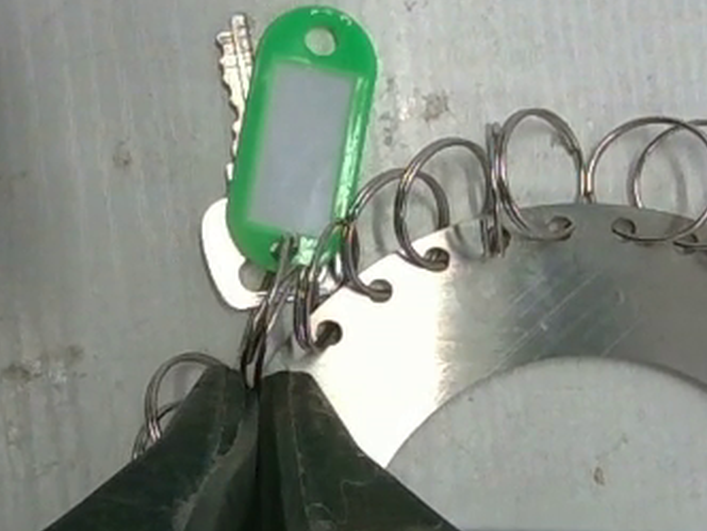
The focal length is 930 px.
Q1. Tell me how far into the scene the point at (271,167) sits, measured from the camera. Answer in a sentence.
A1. I'd say 6.4in.

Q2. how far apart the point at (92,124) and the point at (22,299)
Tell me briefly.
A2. Around 1.3in, point to point.

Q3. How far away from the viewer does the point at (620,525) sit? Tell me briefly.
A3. 6.6in or so.

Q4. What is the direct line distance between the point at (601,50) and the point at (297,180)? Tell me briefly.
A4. Looks like 2.4in.

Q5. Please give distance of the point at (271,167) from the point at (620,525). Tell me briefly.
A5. Around 3.5in.

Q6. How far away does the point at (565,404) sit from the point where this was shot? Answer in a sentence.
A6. That's 6.6in.

